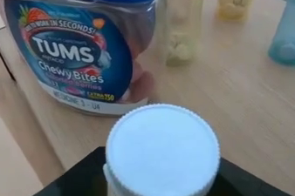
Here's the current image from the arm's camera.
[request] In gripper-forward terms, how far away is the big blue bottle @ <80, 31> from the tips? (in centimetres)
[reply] The big blue bottle @ <80, 31>: 1.6cm.
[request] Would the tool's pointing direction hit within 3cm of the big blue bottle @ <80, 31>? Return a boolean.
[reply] False
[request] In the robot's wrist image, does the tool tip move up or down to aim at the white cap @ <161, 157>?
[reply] Head up to aim at the white cap @ <161, 157>.
